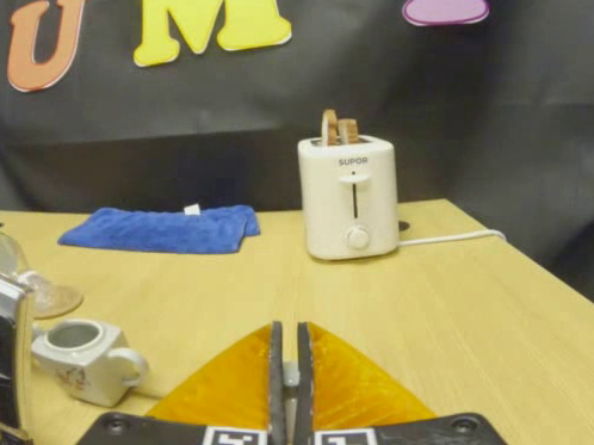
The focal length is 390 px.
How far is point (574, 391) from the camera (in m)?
0.178
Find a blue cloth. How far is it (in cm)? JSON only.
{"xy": [119, 230], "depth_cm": 67.5}
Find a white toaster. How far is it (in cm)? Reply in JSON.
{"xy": [347, 171], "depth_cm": 49.0}
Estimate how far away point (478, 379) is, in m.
0.227
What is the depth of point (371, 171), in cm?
48.7
